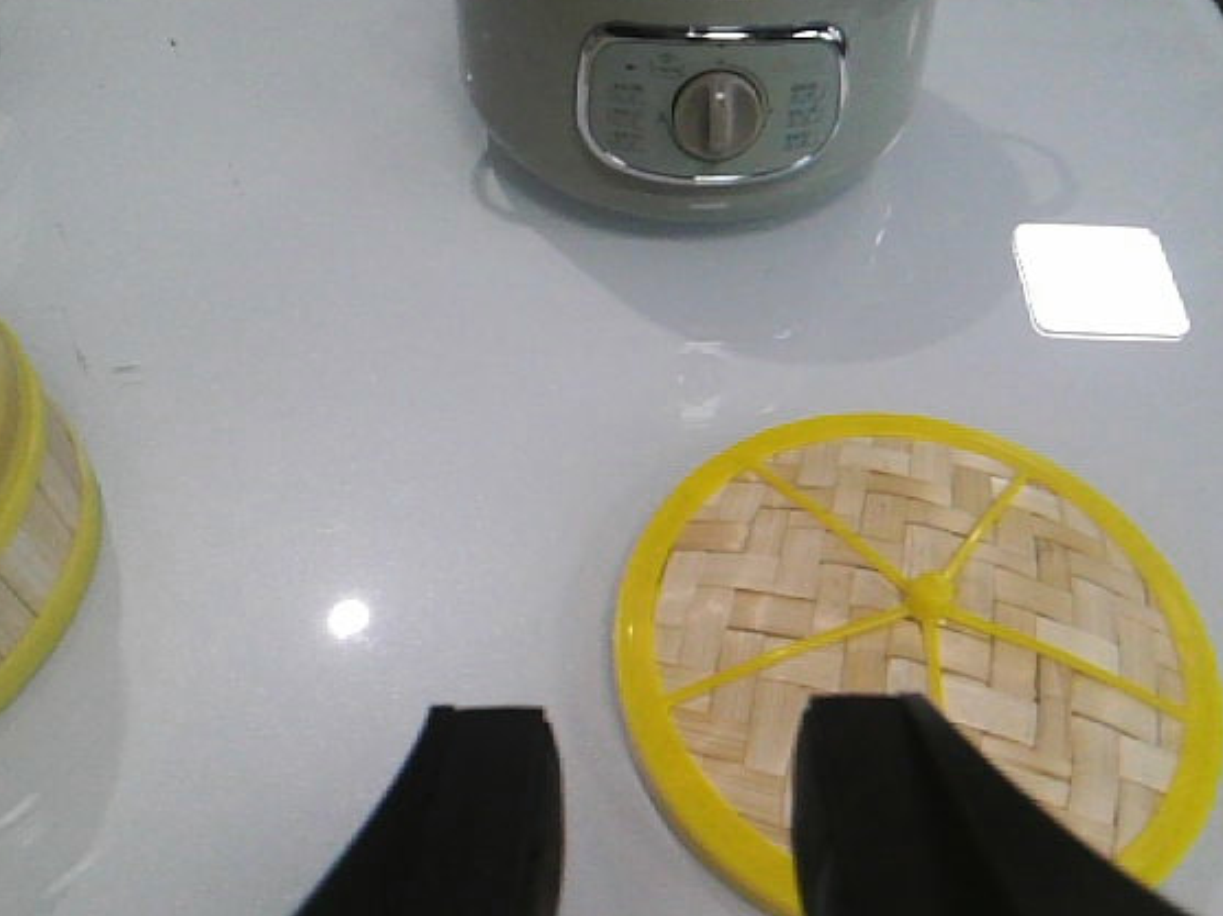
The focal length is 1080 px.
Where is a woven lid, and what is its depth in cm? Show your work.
Location: (923, 644)
Edges: (619, 693), (1203, 625)
Size in the image = sqrt((1203 - 619)^2 + (693 - 625)^2) = 588 px
Real size: about 22.1 cm
Depth = focal length * real size / size in the image = 1080 * 22.1 / 588 = 40.6 cm
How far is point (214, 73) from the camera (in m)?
0.627
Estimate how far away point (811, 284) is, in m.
0.541
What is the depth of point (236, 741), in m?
0.386
